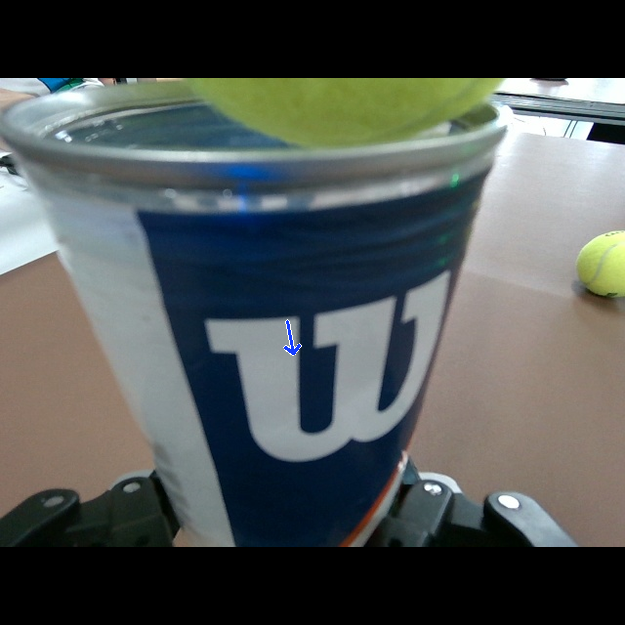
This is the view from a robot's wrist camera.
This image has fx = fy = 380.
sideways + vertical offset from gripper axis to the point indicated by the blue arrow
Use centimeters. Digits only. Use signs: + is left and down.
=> -0.7, -6.5
